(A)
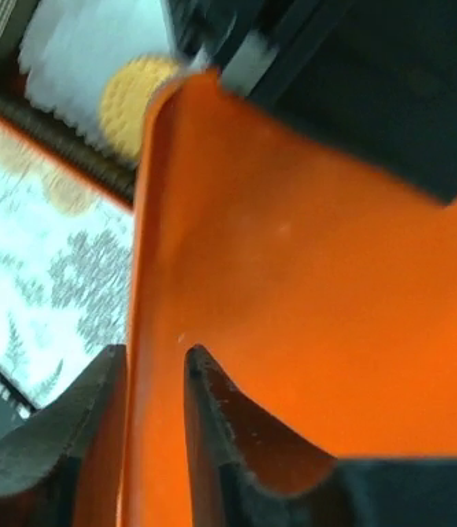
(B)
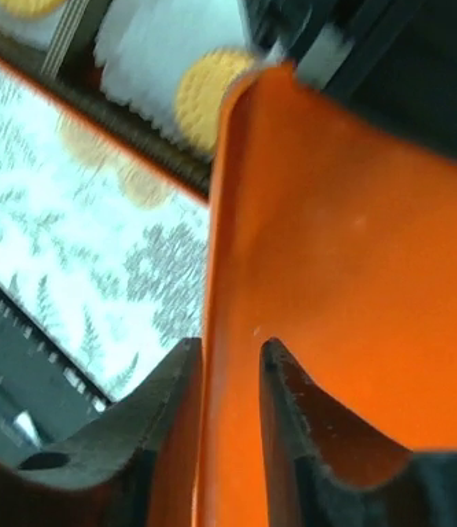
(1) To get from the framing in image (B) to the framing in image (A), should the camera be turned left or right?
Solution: right
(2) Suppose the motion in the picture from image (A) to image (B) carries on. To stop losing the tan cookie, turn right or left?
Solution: right
